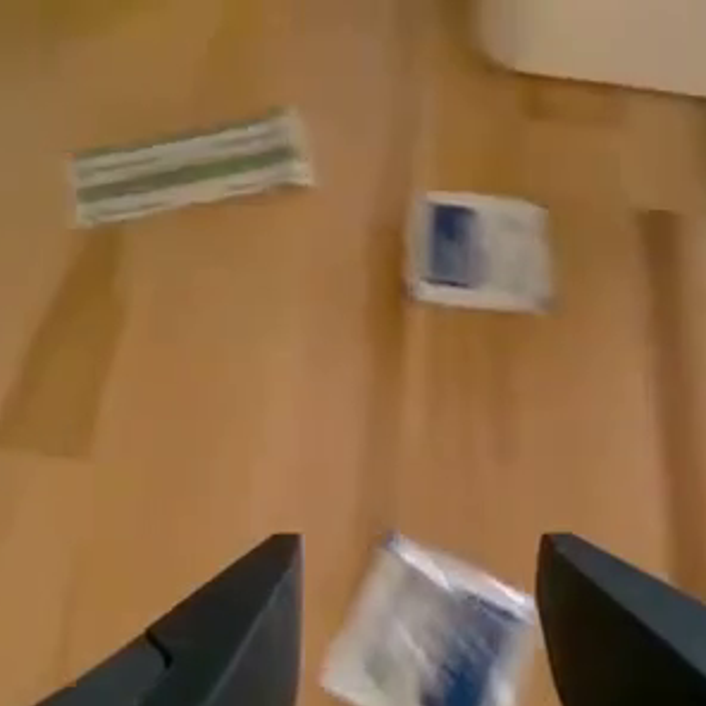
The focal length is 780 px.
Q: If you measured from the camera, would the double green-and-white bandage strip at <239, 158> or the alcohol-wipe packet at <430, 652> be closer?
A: The alcohol-wipe packet.
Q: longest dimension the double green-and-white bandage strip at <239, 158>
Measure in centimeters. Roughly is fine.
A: 9cm.
